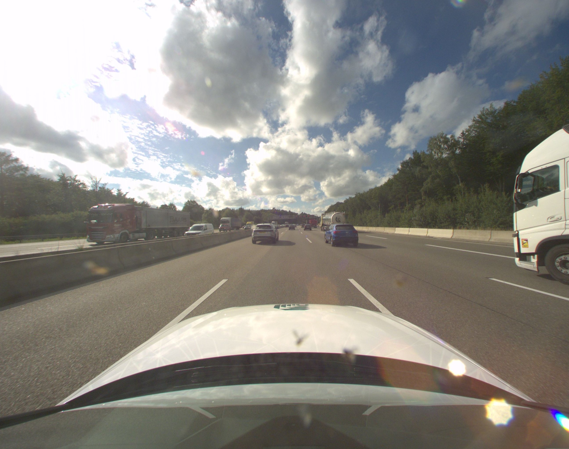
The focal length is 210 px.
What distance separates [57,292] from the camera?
5067 mm

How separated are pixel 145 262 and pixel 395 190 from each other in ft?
227

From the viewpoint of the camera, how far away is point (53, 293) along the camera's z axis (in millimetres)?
5027

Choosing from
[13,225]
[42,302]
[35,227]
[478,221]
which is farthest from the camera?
[478,221]

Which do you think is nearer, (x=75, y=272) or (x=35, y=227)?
(x=75, y=272)

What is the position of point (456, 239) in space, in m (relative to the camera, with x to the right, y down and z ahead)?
(13.86, 1.29, 17.62)

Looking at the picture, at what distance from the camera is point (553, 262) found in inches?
208

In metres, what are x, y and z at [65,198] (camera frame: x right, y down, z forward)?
(-51.40, -5.51, 49.05)

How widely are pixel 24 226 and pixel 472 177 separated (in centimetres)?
8154

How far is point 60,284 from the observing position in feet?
18.5

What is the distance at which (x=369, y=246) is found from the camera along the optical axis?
13494 millimetres

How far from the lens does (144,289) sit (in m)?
5.29

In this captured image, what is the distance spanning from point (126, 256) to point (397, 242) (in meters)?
17.1

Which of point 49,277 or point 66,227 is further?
point 66,227

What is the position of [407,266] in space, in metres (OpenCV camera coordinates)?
(4.12, 1.49, 7.35)

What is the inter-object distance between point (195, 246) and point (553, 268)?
595 inches

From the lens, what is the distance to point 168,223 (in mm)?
27758

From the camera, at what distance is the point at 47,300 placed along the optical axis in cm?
443

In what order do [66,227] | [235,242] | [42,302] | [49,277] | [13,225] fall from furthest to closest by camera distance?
1. [66,227]
2. [13,225]
3. [235,242]
4. [49,277]
5. [42,302]

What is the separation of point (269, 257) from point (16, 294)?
7422mm

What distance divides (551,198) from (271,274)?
732cm

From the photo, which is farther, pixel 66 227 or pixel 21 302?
pixel 66 227

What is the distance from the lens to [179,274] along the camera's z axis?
263 inches
